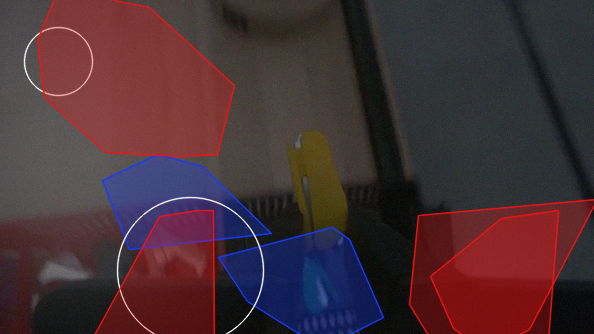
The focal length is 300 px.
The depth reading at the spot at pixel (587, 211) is 1.298m.
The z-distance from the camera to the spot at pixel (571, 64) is 1.499m.
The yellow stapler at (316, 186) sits 0.099m from the camera.
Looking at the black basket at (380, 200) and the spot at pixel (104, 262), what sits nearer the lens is the spot at pixel (104, 262).
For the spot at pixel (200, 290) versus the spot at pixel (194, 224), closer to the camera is the spot at pixel (200, 290).
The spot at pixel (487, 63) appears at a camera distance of 1.437m.
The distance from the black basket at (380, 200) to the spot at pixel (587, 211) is 1.589m.
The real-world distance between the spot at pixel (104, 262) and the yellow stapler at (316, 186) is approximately 0.194m.
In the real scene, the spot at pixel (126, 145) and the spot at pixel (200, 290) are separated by 0.279m, point to point.
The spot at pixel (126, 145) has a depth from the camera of 0.271m.
